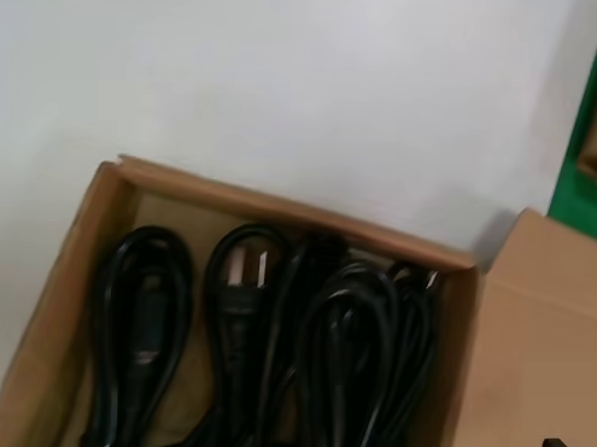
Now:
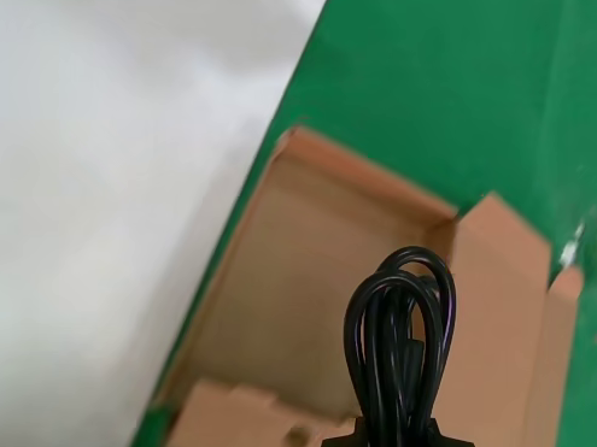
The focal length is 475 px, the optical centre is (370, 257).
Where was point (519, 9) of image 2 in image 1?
out of view
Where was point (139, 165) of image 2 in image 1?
out of view
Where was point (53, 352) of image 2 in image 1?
[478, 97]
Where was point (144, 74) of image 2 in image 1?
out of view
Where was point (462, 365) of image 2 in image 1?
out of view
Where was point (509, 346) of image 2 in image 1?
out of view
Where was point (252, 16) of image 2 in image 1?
out of view
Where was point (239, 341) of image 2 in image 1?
out of view
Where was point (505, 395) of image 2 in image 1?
out of view
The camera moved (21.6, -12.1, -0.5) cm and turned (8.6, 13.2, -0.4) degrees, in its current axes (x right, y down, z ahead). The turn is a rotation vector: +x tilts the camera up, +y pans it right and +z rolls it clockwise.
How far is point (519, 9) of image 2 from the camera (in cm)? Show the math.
Match in image 1: out of view, so can't triangulate
Estimated depth ≈ 62.8 cm
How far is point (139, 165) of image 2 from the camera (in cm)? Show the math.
Match in image 1: out of view, so can't triangulate
Estimated depth ≈ 37.4 cm
